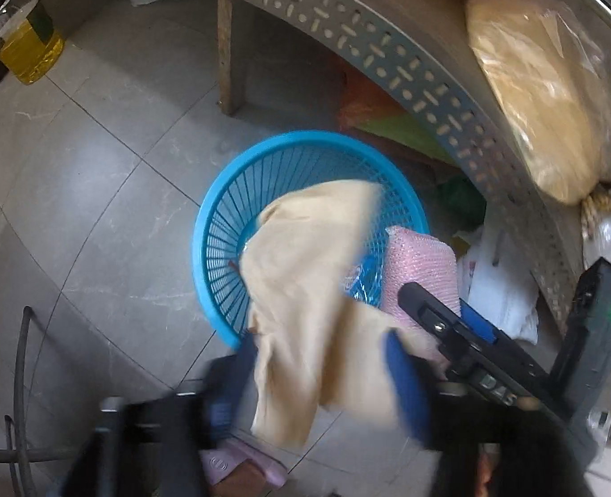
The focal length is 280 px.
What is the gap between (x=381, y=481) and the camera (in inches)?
19.88

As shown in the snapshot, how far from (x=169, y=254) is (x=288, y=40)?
1.670ft

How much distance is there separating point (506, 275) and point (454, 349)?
339 mm

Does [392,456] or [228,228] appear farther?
[392,456]

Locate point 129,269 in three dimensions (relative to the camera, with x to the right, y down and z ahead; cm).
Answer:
(-30.7, 3.1, 40.5)

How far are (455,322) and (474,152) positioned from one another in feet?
0.42

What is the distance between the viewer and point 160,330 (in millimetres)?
415

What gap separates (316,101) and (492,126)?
424 millimetres

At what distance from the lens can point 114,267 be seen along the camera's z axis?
398 millimetres

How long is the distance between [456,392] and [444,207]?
54.8 centimetres

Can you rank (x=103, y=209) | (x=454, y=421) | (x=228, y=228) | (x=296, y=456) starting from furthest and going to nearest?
(x=296, y=456) → (x=103, y=209) → (x=228, y=228) → (x=454, y=421)

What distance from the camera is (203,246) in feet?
0.76

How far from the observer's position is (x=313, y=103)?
49.1 cm

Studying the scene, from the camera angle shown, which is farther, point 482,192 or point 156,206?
point 156,206

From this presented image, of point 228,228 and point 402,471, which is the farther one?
point 402,471

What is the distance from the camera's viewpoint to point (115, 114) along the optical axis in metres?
0.40

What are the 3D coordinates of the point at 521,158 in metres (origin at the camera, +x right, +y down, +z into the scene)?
(0.150, -0.067, 0.141)

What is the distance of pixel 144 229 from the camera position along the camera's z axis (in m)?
0.41

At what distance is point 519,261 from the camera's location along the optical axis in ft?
1.14

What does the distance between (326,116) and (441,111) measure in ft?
1.23

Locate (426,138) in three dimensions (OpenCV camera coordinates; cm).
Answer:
(18.7, -17.6, 37.6)

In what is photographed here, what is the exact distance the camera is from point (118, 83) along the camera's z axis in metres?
0.40

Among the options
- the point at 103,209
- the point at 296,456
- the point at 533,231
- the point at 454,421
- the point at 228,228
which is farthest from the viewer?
the point at 296,456
